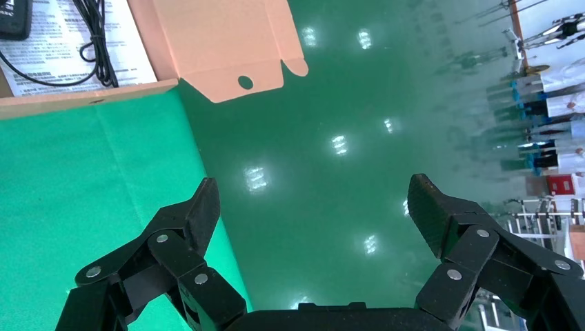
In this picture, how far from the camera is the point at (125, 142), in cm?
36.7
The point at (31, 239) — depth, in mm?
298
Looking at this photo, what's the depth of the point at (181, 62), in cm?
37.9
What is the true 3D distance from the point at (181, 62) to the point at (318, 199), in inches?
13.8
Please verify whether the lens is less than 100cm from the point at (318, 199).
Yes.
